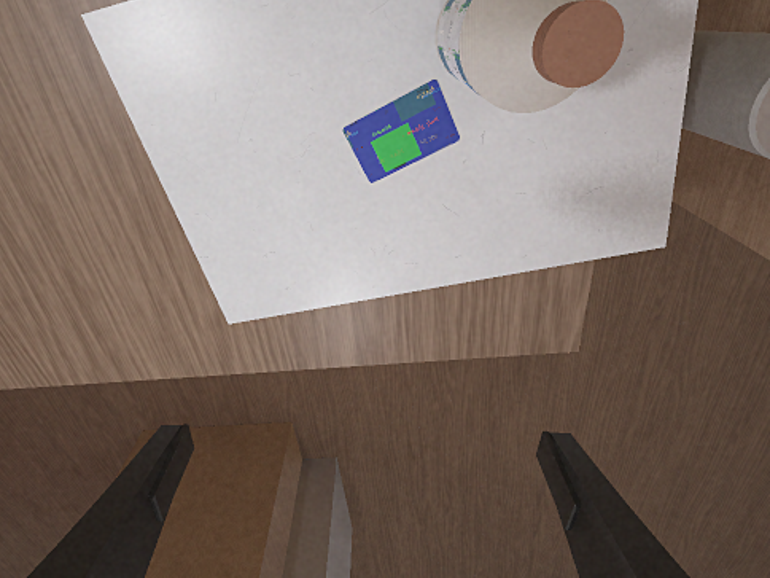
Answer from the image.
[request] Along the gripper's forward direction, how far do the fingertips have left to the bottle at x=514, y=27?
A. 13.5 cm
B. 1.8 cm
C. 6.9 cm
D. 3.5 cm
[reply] A
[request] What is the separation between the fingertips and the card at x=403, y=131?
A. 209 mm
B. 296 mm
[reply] B
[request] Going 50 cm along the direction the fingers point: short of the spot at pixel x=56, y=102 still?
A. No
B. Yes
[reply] A
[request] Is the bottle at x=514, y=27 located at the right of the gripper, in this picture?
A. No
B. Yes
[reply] B
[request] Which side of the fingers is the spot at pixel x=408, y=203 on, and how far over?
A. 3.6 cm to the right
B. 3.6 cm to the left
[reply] A
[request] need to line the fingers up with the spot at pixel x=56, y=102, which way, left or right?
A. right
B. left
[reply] B
